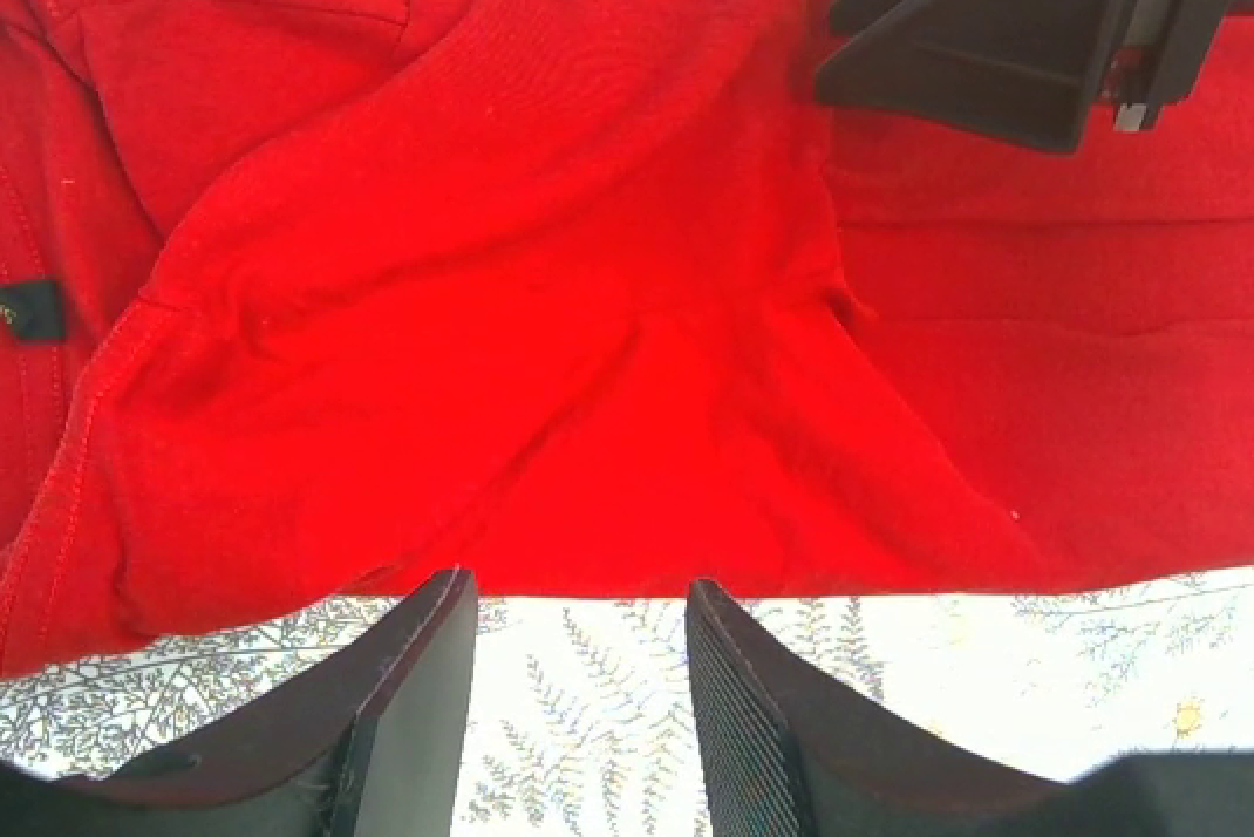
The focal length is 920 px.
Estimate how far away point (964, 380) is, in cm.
33.5
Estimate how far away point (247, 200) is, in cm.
23.5
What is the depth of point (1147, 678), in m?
0.377
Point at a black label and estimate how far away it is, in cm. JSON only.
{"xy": [29, 305], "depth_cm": 23.0}
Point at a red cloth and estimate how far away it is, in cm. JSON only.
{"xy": [462, 240], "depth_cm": 25.4}
